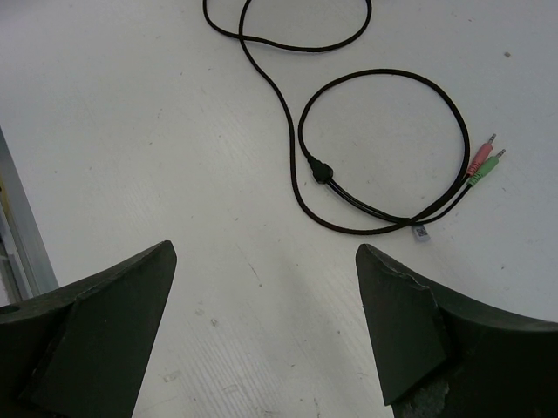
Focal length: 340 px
| the point at (188, 296) distance to camera | 28.8 centimeters |
| the point at (489, 139) compared to the point at (79, 390), nearer | The point at (79, 390) |
| camera-to-point at (445, 259) distance | 27.4 centimeters |
| viewer distance to the point at (246, 227) | 30.3 centimeters |
| lens-to-point at (44, 138) distance | 36.6 centimeters |
| estimated 3D distance, the point at (188, 296) to the point at (489, 139) | 29.9 centimeters |
